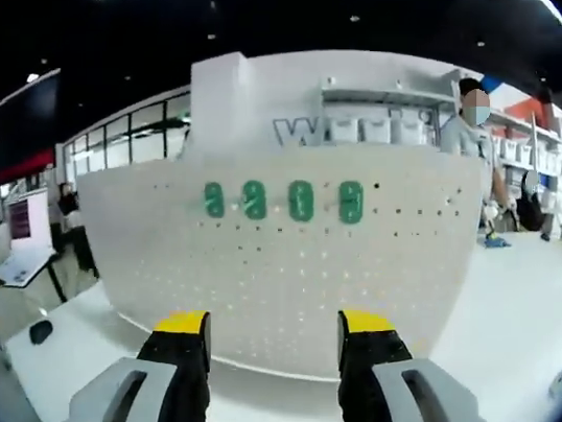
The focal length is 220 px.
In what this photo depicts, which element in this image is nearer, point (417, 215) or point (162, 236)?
point (417, 215)

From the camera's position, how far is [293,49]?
2.27m

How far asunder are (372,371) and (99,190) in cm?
47.1

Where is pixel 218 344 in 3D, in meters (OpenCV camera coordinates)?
(-0.108, 0.237, 0.332)

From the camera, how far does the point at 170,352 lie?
6.7 centimetres

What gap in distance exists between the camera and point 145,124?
354.6 centimetres

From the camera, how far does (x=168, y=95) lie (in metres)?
3.25

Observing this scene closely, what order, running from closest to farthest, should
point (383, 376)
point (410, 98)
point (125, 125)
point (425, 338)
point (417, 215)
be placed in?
point (383, 376)
point (417, 215)
point (425, 338)
point (410, 98)
point (125, 125)

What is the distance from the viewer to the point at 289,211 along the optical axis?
240 millimetres

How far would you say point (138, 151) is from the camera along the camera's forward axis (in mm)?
3731

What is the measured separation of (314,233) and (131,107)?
196.87 inches

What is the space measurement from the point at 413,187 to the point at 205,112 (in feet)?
9.45

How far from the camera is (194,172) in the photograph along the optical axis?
257 mm

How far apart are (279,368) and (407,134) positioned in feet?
6.98

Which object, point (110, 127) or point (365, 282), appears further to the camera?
point (110, 127)

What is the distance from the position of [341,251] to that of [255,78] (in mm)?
2945

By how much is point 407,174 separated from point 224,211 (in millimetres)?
212

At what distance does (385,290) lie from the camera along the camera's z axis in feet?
0.78

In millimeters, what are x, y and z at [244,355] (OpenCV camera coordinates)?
(-61, 253, 323)

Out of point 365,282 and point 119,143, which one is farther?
point 119,143

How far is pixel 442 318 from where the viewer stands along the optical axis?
0.23 meters

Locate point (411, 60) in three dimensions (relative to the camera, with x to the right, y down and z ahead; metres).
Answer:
(1.692, -1.926, 1.981)

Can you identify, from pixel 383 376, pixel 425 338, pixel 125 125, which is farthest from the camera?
pixel 125 125
